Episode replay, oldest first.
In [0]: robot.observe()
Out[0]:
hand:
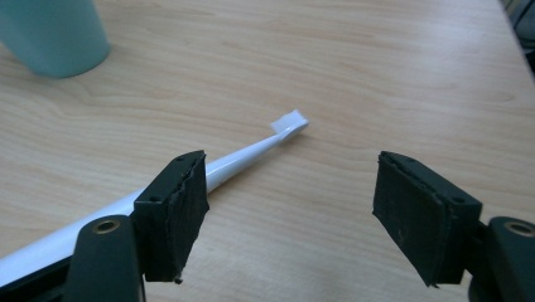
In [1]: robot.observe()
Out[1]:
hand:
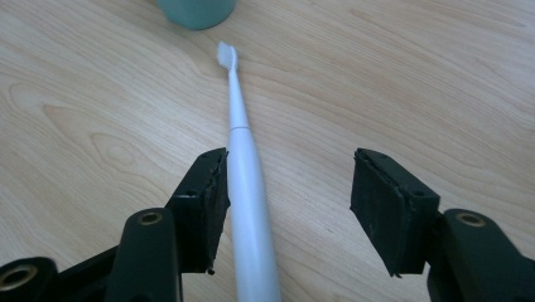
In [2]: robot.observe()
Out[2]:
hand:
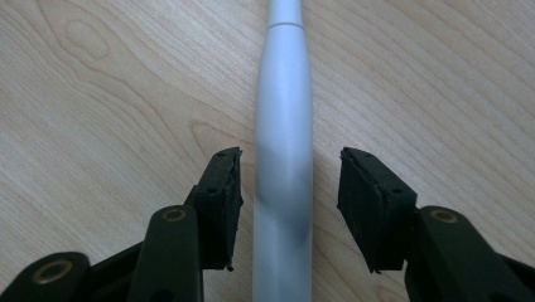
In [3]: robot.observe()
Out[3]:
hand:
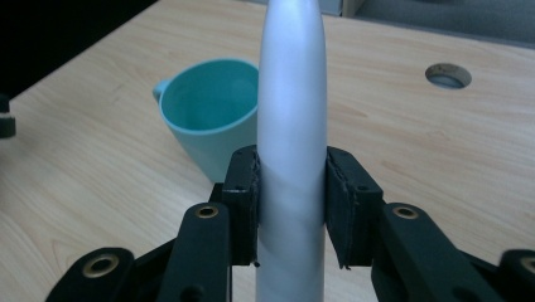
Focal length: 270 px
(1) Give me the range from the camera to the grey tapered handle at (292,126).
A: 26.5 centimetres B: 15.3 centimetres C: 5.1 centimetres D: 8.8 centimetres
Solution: D
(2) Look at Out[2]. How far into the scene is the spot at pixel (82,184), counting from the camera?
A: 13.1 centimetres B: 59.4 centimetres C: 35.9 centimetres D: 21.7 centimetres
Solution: A
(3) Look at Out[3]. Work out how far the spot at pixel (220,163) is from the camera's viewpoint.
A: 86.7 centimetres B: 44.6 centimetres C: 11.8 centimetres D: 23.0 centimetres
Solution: D
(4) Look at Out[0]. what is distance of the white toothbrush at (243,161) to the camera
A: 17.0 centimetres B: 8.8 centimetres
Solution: A
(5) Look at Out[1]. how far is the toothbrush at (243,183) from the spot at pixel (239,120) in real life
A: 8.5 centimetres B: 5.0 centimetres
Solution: B
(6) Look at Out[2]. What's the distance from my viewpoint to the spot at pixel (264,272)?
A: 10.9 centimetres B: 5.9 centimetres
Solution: A
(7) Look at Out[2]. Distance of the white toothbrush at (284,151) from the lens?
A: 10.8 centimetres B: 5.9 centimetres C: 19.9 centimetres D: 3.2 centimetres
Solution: A
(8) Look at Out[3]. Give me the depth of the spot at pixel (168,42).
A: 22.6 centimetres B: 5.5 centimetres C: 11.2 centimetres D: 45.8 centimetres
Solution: D
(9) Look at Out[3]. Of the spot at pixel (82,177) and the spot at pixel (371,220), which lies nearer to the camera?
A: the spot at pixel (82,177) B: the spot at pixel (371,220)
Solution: B
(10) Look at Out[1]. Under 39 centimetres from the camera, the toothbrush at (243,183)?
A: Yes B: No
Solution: A
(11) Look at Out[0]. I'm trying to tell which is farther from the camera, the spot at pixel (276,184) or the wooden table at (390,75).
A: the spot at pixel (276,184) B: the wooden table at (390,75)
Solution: B
